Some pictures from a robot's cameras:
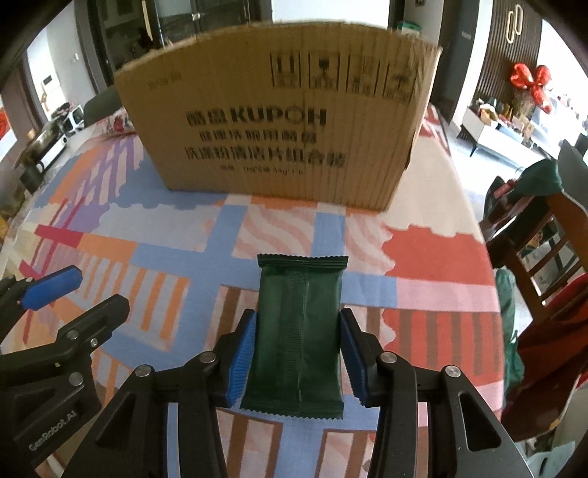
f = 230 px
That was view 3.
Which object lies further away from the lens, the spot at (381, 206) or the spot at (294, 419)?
the spot at (381, 206)
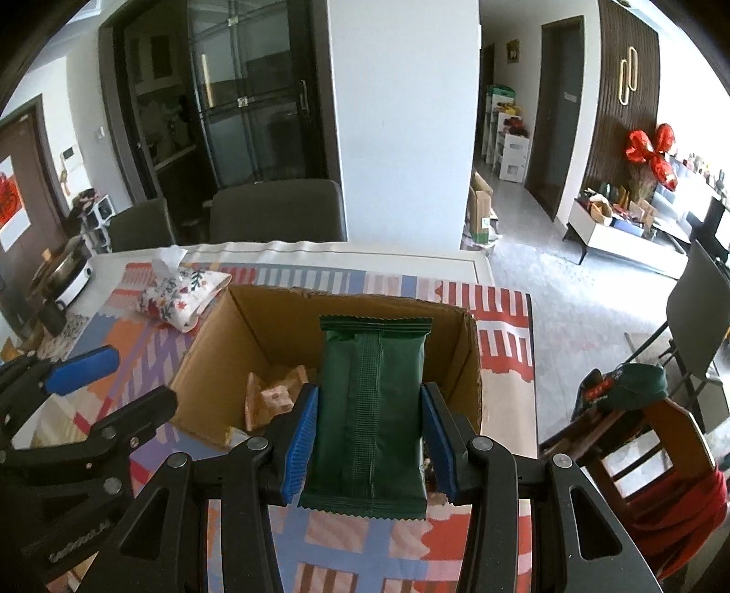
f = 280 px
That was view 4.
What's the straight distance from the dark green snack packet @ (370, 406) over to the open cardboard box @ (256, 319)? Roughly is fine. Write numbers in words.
two hundred fifteen millimetres
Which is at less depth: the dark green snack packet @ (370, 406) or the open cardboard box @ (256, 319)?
the dark green snack packet
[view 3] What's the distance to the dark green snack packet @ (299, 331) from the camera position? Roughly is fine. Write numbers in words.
one hundred eleven millimetres
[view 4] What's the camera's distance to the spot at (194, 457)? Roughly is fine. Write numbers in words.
two hundred seventy-three millimetres
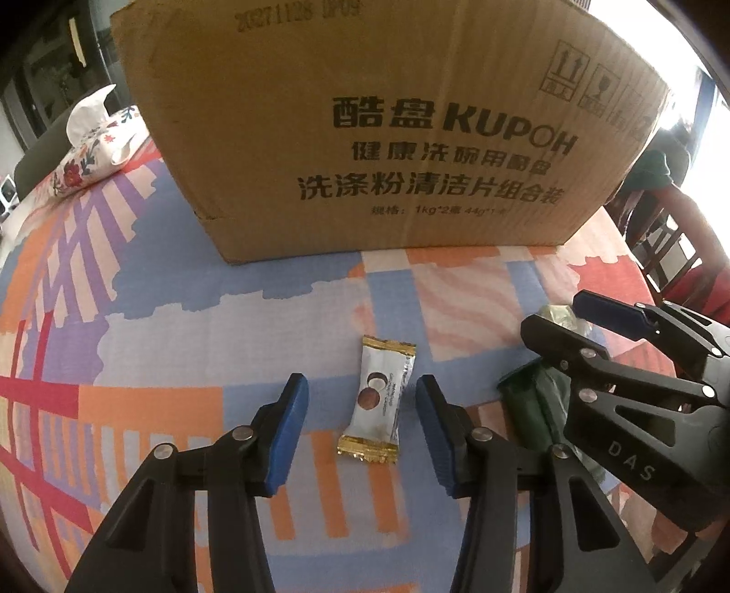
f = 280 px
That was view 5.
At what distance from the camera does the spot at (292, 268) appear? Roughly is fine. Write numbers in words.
one hundred fifty-one millimetres
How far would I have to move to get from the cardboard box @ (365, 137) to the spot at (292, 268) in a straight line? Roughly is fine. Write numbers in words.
eighty-six millimetres
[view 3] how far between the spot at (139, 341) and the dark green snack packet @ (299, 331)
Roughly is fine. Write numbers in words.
one hundred thirty-two millimetres
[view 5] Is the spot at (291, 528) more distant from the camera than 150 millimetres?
nope
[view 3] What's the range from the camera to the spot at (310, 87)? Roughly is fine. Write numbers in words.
one hundred six millimetres
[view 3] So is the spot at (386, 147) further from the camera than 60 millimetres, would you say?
yep
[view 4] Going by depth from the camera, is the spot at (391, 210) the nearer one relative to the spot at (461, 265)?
nope
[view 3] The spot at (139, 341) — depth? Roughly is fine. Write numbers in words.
one hundred thirty-seven millimetres
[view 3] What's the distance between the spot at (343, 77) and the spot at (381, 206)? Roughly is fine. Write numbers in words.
one hundred seventeen millimetres
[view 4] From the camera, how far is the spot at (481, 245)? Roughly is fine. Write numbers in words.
one thousand four hundred seven millimetres
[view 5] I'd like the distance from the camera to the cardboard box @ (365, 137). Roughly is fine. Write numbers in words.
eighty-five millimetres
